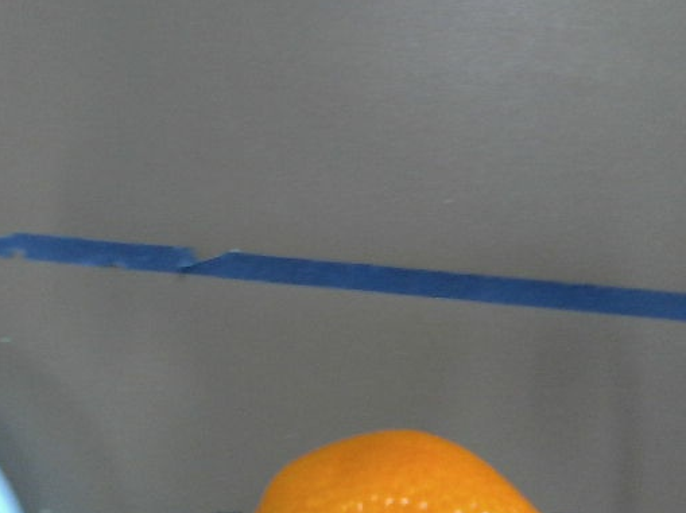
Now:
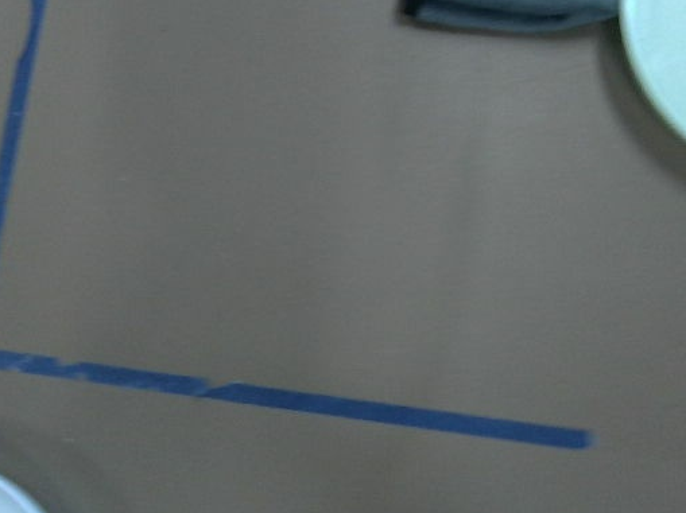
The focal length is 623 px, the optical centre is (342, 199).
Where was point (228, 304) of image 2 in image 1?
[370, 148]
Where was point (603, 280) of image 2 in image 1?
out of view
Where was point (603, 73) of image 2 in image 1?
out of view
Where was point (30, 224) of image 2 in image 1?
[78, 61]
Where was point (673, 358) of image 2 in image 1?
out of view
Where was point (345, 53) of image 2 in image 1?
out of view
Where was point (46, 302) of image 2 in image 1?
[110, 166]
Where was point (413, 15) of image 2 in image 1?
out of view
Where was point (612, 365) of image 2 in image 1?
out of view
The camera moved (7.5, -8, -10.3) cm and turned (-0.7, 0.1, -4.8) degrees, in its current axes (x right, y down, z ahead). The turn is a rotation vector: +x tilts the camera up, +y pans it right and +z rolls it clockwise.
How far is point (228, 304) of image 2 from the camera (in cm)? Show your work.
In image 1: (370, 148)
Lens distortion: small
With the camera's turn undone = (370, 148) rotated by (0.7, -0.1, 4.8) degrees = (373, 143)
Parallax in y = 143 − 304 = -161 px
Pixels from centre = 143 − 199 = -56 px
Depth = (focal length × move down − pixels from centre × move ahead) ÷ parallax = (623 × (-8) − (-56) × (-10.3)) ÷ (-161) = (-4984 − 576.8) ÷ (-161) = -5560.8 ÷ (-161) = 34.5 cm
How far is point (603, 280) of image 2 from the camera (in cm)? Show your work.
In image 1: out of view, so can't triangulate
Estimated depth ≈ 33.9 cm
